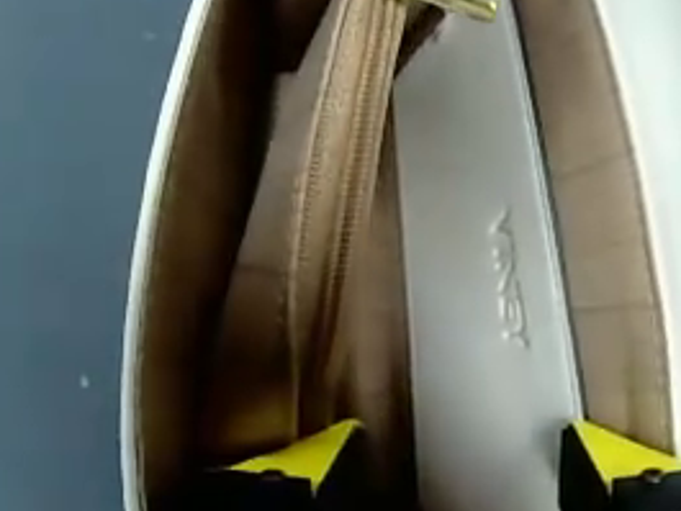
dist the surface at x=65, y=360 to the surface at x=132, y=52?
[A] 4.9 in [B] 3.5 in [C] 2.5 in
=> [A]
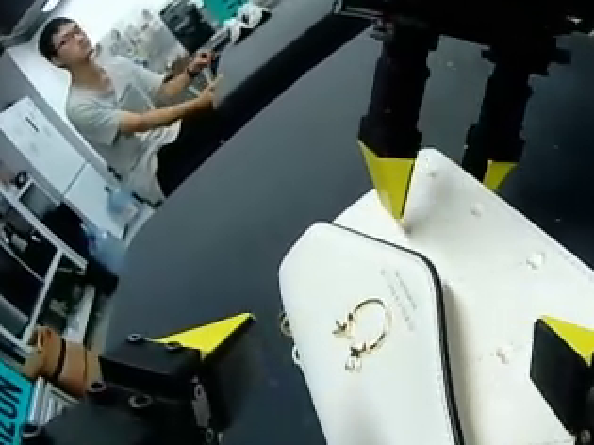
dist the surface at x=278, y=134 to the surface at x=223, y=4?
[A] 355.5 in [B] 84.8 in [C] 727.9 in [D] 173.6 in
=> [D]
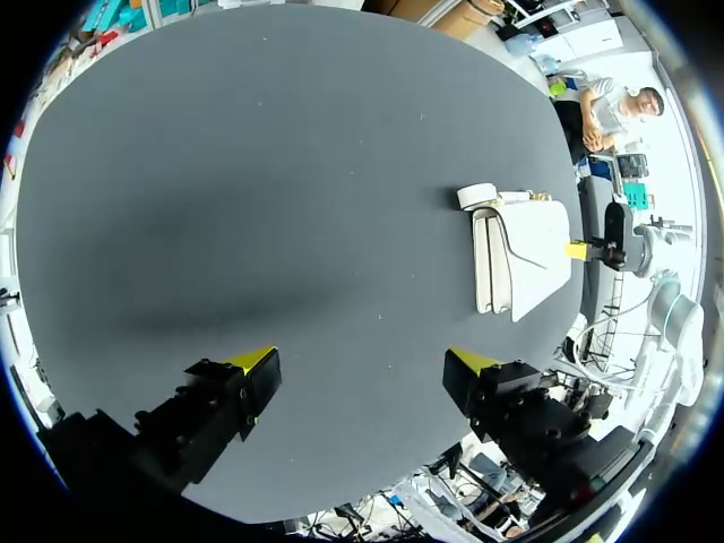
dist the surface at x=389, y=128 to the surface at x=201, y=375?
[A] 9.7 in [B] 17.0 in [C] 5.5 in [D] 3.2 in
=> [A]
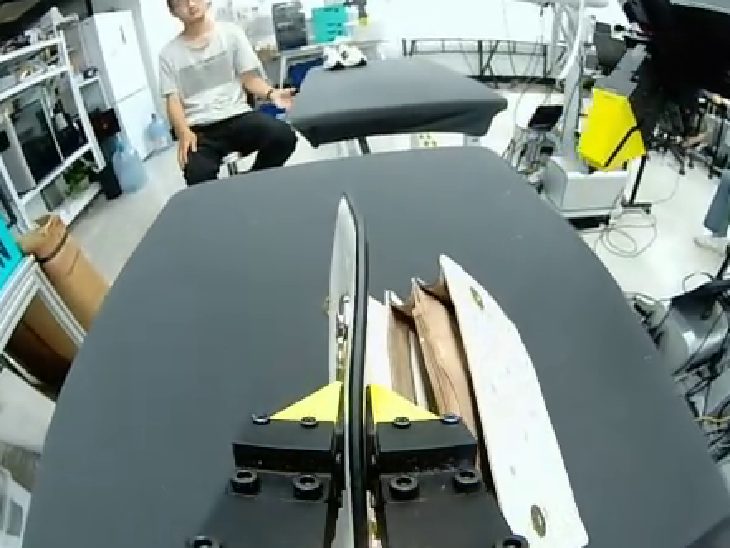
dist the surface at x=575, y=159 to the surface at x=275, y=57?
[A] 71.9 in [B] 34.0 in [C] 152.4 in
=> [C]
